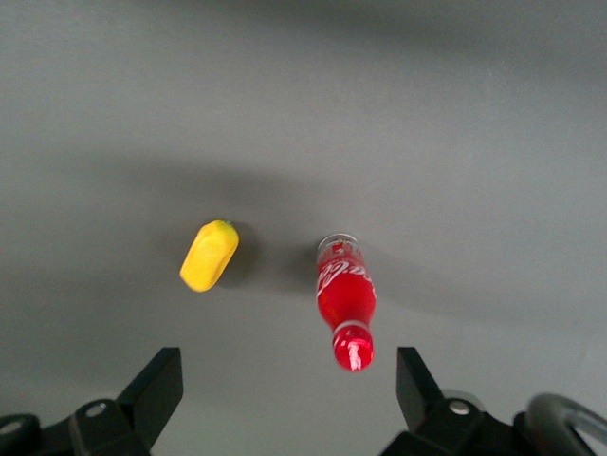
From the lens, the spot at pixel (227,68) is about 36 cm away.
The real-world distance between the spot at pixel (542,424) and the spot at pixel (429,428) is approximately 3 cm.
Of the spot at pixel (542,424) and the spot at pixel (340,260), the shallower in depth is the spot at pixel (542,424).
The Euclidean distance from the spot at pixel (268,307) to the spot at pixel (51,338) measures 28 cm.
The picture puts the spot at pixel (268,307) at a depth of 44 cm.
